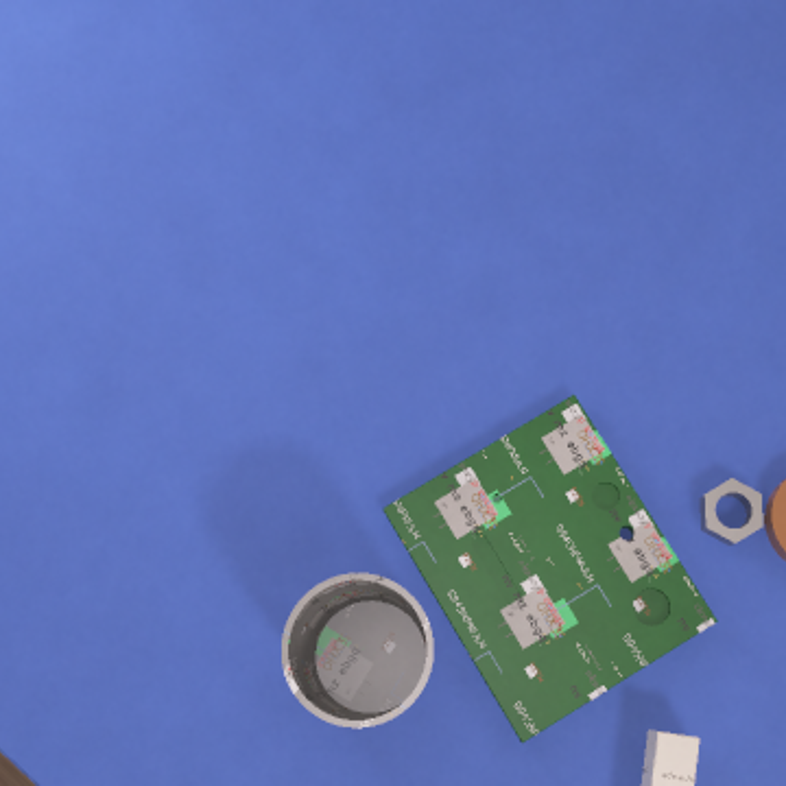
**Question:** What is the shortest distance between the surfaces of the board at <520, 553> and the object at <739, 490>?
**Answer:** 0.9 inches

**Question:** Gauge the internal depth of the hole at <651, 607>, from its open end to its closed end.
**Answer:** 0.2 inches

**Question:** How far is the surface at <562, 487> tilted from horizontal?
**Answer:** 0 degrees

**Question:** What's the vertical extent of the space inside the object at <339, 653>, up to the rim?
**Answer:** 4.8 inches

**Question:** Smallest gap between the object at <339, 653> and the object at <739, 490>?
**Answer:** 6.5 inches

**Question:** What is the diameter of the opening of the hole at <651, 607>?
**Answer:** 0.8 inches

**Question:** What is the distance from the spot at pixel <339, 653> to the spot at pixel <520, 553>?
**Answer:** 4.6 inches

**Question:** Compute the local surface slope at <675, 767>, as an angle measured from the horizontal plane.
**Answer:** 0 degrees

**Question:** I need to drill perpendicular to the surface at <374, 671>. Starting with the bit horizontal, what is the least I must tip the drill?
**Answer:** 90 degrees

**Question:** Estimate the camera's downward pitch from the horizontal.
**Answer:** 78 degrees

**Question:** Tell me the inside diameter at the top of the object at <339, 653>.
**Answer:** 2.6 inches

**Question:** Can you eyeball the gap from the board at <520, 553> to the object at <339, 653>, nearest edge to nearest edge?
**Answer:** 0.5 inches

